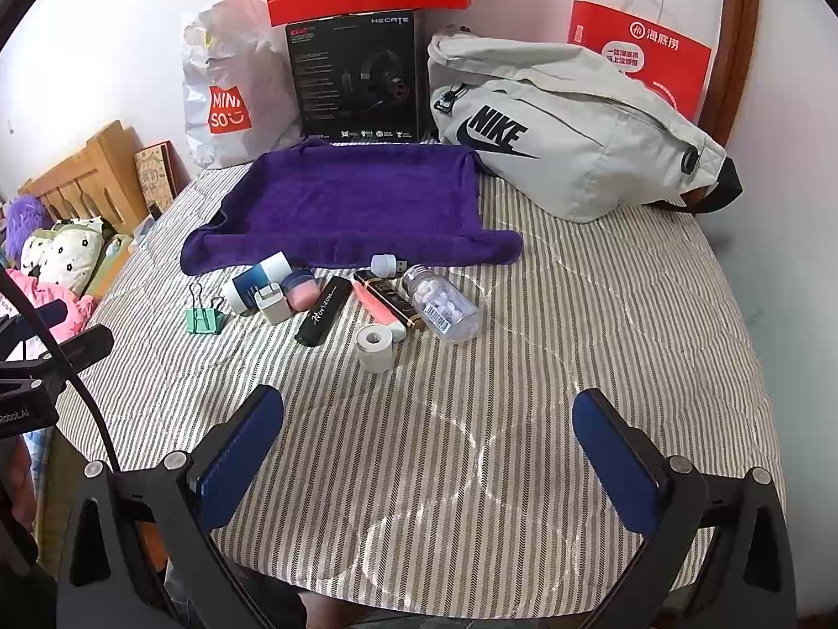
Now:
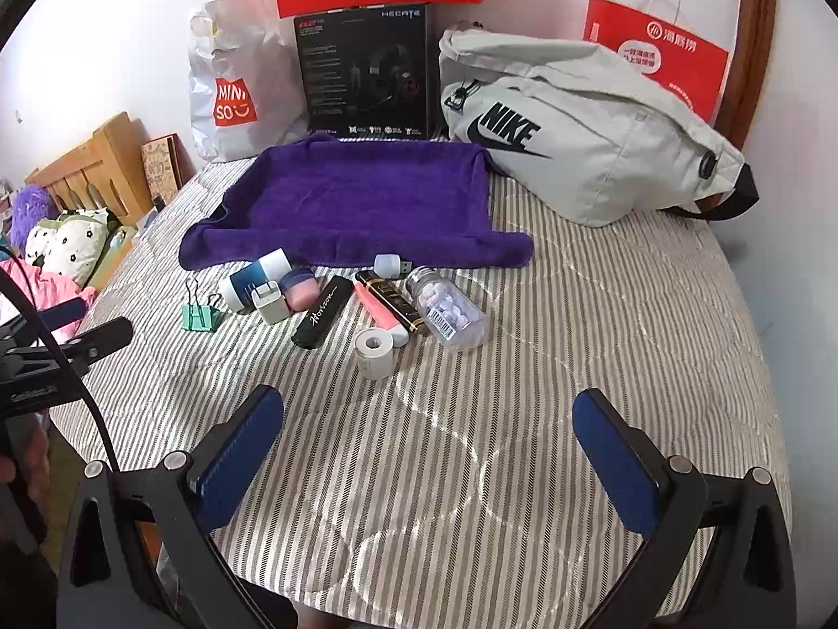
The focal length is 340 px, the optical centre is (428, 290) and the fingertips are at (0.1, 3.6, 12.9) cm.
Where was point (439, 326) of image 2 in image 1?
[435, 320]
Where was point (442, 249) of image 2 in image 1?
[437, 247]
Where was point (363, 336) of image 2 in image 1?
[364, 332]
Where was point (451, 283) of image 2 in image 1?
[444, 280]
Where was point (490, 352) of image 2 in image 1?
[484, 344]
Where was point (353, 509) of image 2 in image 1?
[359, 496]
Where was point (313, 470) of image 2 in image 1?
[320, 461]
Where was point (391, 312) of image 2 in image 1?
[389, 308]
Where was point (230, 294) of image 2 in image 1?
[233, 297]
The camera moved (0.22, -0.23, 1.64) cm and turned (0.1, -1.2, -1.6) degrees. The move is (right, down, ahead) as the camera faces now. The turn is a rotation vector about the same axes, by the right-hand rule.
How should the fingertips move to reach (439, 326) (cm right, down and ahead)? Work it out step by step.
Same point in image 1: (435, 320)
Lens distortion: small
Without the rotation = (435, 320) rotated by (-0.1, 1.2, 1.6) degrees = (441, 321)
Shift in y = 321 - 326 = -5 px, too small to triangulate
Depth ≈ 26.5 cm
Right of the camera = (x - centre x) · depth / focal length = (439 - 428) · 26.5 / 340 = 0.9 cm
Down from the camera = (y - centre y) · depth / focal length = (326 - 290) · 26.5 / 340 = 2.8 cm
From the fingertips = (right, down, depth) - fingertips = (0.9, 2.8, 26.5) - (0.1, 3.6, 12.9) = (0.8, -0.8, 13.6) cm
Between the fingers? no
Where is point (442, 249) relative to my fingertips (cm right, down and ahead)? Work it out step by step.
Same point in image 1: (437, 247)
Lens distortion: small
Without the rotation = (437, 247) rotated by (-0.1, 1.2, 1.6) degrees = (445, 248)
Shift in x = 445 - 442 = 3 px, too small to triangulate
Depth ≈ 31.3 cm
Right of the camera = (x - centre x) · depth / focal length = (442 - 428) · 31.3 / 340 = 1.3 cm
Down from the camera = (y - centre y) · depth / focal length = (249 - 290) · 31.3 / 340 = -3.8 cm
From the fingertips = (right, down, depth) - fingertips = (1.3, -3.8, 31.3) - (0.1, 3.6, 12.9) = (1.2, -7.4, 18.4) cm
Between the fingers? no
